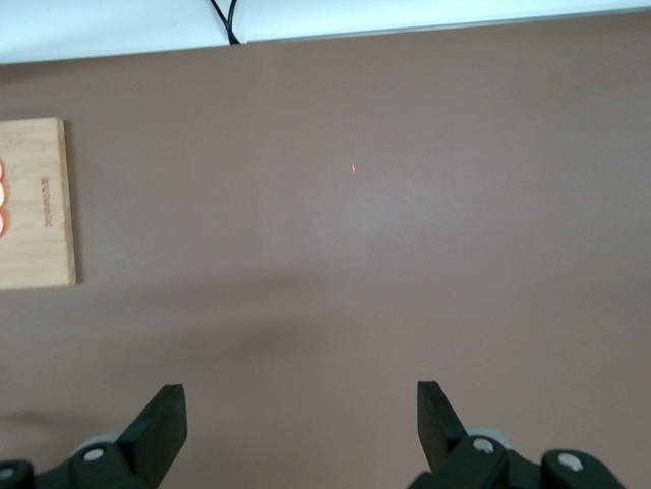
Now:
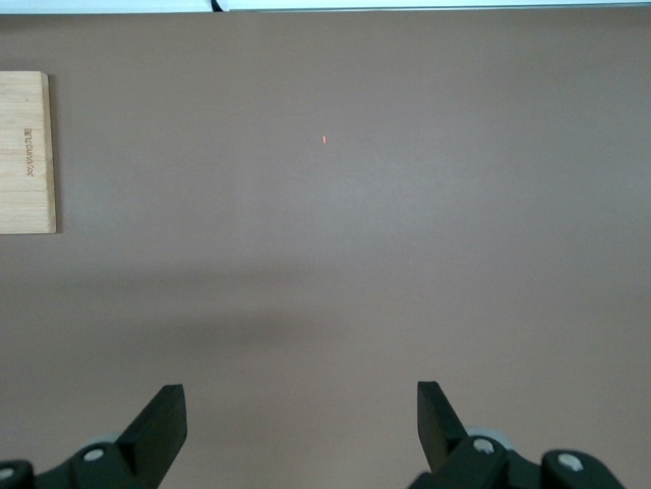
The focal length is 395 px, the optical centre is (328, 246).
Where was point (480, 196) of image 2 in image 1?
[524, 219]
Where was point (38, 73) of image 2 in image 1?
[53, 120]
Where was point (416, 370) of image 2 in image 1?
[467, 411]
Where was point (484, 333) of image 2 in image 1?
[539, 367]
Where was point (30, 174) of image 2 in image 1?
[48, 225]
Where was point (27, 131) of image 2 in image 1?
[44, 180]
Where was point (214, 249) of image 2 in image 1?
[242, 292]
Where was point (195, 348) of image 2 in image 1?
[227, 400]
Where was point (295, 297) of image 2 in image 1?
[331, 339]
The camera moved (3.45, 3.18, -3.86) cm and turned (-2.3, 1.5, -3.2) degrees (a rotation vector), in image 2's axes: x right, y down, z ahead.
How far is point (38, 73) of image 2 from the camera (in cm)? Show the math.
In image 1: (53, 120)
Lens distortion: small
Corrected for the turn = (53, 120) rotated by (2.3, -1.5, 3.2) degrees = (41, 84)
Parallax in y = 84 − 73 = 11 px
Pixels from centre = 84 − 246 = -162 px
Depth = (focal length × move down − pixels from centre × move ahead) ÷ parallax = (395 × 3.18 − (-162) × (-3.86)) ÷ 11 = (1256.1 − 625.32) ÷ 11 = 630.78 ÷ 11 = 57.3 cm
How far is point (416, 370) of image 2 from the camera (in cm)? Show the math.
In image 1: (467, 411)
Lens distortion: small
Corrected for the turn = (467, 411) rotated by (2.3, -1.5, 3.2) degrees = (445, 398)
Parallax in x = 445 − 416 = 29 px
Pixels from centre = 445 − 328 = 117 px
Depth = (focal length × move right − pixels from centre × move ahead) ÷ parallax = (395 × 3.45 − 117 × (-3.86)) ÷ 29 = (1362.75 − (-451.62)) ÷ 29 = 1814.37 ÷ 29 = 62.6 cm
